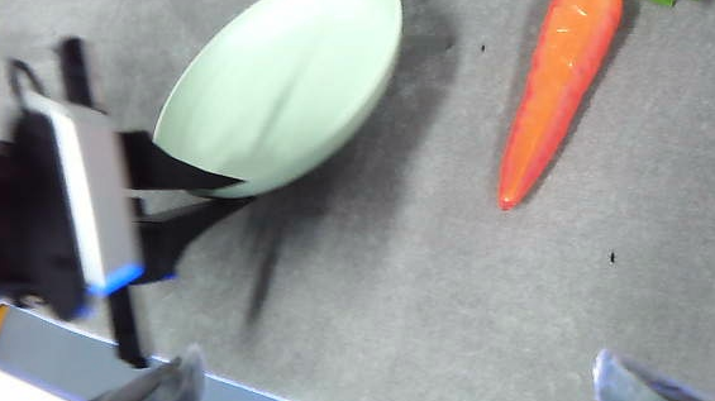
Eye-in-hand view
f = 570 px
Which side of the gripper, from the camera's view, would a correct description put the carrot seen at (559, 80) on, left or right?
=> Right
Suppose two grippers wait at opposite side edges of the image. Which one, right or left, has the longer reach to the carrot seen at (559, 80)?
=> Left
